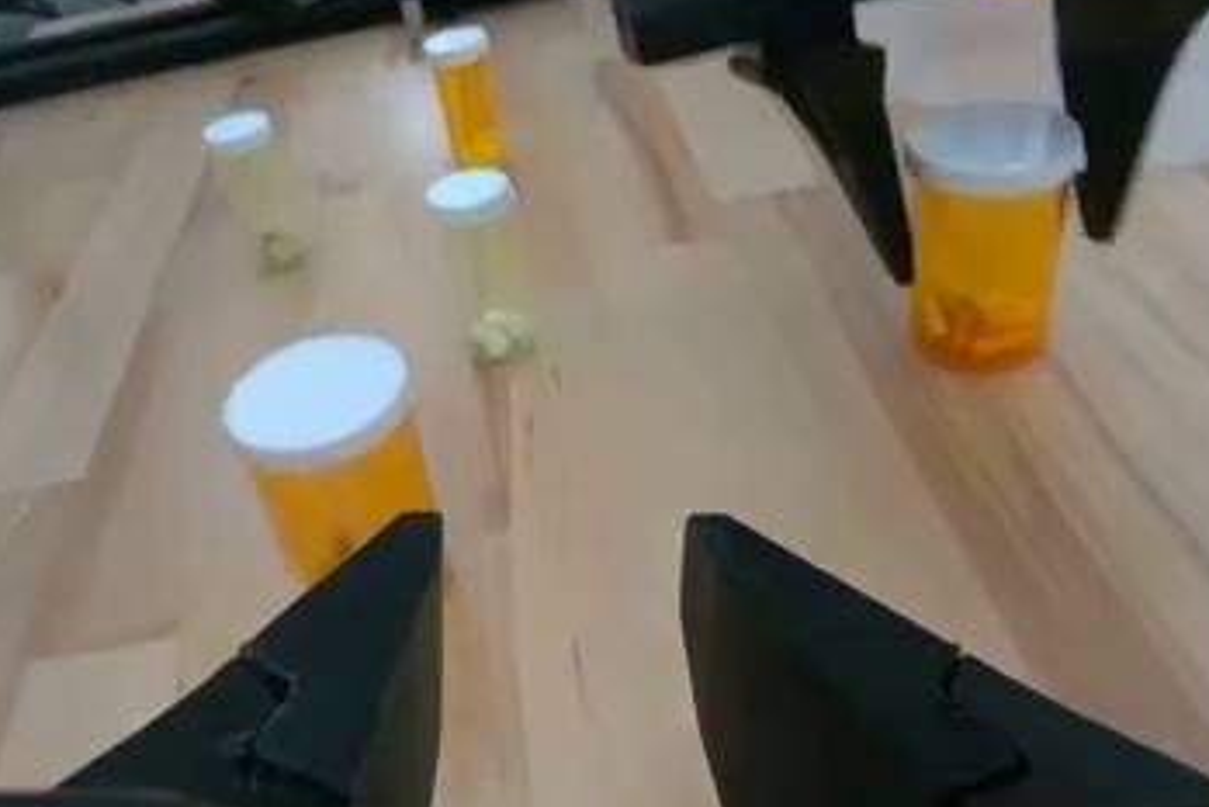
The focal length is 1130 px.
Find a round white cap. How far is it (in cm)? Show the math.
Position in the image: (472, 195)
Opposite edges: (427, 199), (514, 199)
Size in the image = 514 - 427 = 87 px
Real size ≈ 2.7 cm
Distance = focal length × real size / size in the image = 1130 × 2.7 / 87 = 35.1 cm
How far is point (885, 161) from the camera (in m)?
0.299
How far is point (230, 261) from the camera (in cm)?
47.7
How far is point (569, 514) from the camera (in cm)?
31.1
